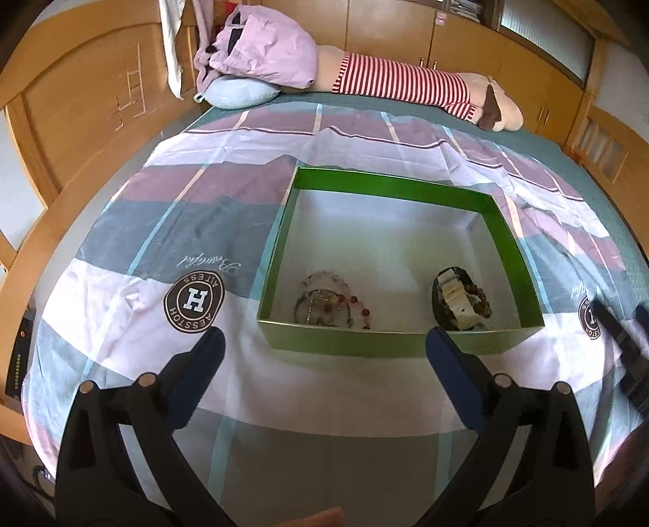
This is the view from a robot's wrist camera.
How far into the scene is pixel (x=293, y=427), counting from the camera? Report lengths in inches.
7.1 inches

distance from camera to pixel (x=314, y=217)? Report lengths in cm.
33.6 centimetres

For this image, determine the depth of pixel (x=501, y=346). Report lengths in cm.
19.9 centimetres

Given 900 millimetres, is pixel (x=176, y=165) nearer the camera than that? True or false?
true

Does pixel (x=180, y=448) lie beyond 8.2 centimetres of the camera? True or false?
true

